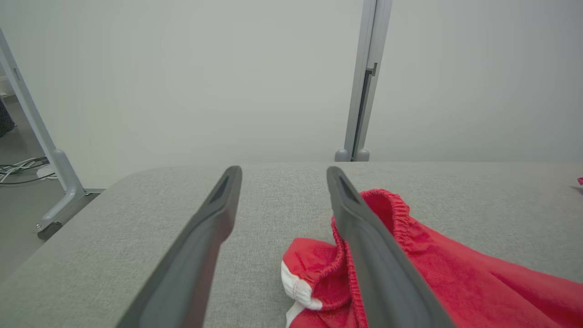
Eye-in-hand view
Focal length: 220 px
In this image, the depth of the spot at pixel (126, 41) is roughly 57.7 centimetres.
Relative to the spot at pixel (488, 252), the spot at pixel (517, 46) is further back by 33.9 centimetres.
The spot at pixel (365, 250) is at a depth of 6.8 centimetres.
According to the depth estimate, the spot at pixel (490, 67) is 59.5 centimetres from the camera.
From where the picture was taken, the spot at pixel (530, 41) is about 55.8 centimetres away.
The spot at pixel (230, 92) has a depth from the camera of 64.4 centimetres.
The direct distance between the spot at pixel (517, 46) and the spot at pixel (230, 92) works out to 78.9 centimetres.
